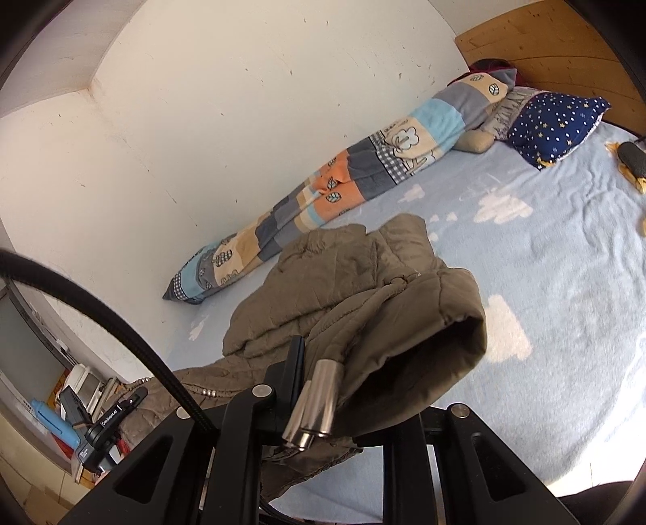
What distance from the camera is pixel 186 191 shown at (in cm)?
135.3

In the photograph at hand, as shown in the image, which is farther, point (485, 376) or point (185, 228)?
point (185, 228)

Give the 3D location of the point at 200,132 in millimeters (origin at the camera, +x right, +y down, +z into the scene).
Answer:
(-680, -829, 1117)

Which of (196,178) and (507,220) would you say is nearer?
(507,220)

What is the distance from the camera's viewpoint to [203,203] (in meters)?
1.399

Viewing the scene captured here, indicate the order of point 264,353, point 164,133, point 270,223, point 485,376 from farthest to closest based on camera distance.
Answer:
1. point 164,133
2. point 270,223
3. point 264,353
4. point 485,376

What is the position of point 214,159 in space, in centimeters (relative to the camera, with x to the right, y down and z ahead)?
(-60.1, -68.1, 122.2)

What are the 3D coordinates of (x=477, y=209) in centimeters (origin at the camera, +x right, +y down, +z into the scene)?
(31.8, -13.7, 41.3)

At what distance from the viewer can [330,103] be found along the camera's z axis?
100.2 cm

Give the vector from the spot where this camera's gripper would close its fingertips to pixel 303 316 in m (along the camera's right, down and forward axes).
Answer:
(-0.031, 0.037, 0.330)

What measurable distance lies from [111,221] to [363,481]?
4.943ft

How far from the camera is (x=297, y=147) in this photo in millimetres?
1159

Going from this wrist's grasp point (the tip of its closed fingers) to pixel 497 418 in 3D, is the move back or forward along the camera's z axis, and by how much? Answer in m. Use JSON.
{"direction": "forward", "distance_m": 0.040}

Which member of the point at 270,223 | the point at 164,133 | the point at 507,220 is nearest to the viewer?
the point at 507,220

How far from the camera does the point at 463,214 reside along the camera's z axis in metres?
0.434

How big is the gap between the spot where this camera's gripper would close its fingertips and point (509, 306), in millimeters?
263

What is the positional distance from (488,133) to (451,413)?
0.844 m

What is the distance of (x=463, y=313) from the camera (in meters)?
0.055

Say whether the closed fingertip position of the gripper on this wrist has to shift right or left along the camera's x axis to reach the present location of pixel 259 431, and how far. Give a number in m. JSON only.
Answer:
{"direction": "left", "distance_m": 0.019}

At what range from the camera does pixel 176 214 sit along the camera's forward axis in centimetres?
139.8

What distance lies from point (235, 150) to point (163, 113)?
58.4cm

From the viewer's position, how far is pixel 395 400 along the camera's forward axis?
66mm

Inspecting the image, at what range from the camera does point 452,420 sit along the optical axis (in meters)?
0.058

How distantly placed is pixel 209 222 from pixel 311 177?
75.3cm

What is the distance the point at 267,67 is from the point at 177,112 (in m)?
0.594

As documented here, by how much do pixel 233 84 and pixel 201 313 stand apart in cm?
119.9

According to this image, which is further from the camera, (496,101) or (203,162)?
(203,162)
